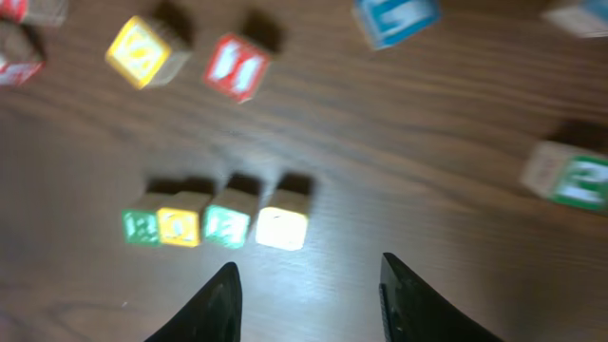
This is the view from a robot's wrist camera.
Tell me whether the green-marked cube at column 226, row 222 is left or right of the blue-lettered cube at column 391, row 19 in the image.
left

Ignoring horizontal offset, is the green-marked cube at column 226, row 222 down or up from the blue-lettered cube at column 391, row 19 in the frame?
down

